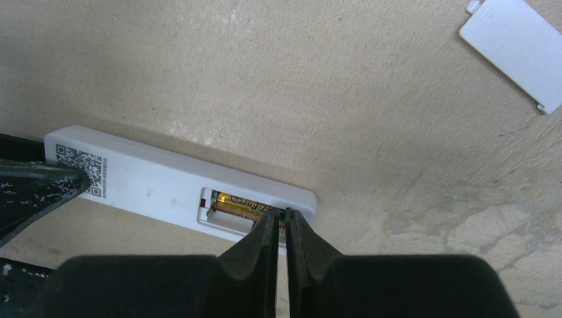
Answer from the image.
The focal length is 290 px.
| tool tip to the QR label at 78,165 | 4 inches |
| the remote control at 159,182 fingertip range | 3 inches |
